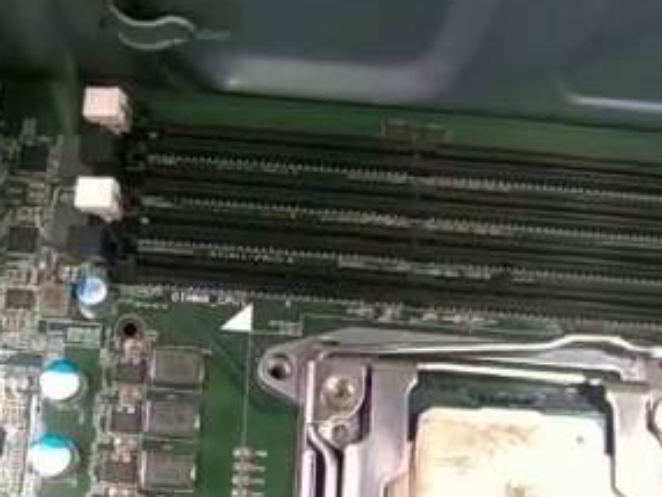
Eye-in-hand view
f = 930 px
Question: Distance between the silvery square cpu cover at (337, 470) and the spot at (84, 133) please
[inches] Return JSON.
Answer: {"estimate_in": 3.6}

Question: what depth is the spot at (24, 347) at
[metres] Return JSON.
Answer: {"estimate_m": 0.187}

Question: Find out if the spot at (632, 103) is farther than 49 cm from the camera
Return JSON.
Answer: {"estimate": false}

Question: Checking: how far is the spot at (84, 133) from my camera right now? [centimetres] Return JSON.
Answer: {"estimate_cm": 20.3}

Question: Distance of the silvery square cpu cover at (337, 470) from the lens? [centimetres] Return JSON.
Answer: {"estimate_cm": 18.5}

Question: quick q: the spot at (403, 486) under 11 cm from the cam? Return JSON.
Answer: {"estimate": false}

